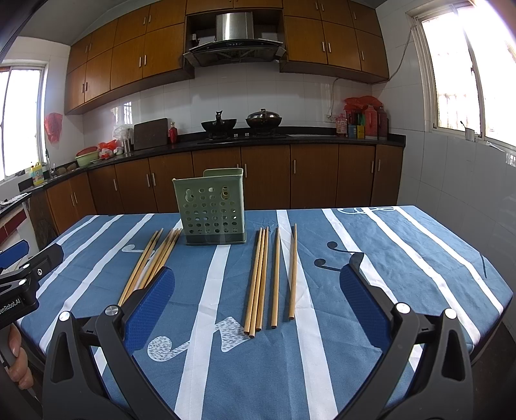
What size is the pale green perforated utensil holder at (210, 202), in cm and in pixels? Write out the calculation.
Real span ≈ 15.8 cm
Edges: (207, 169), (211, 244)
Span in the image = sqrt((211 - 207)^2 + (244 - 169)^2) = 75 px
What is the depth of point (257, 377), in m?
0.156
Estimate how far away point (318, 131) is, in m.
1.969
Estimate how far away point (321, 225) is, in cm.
46.7
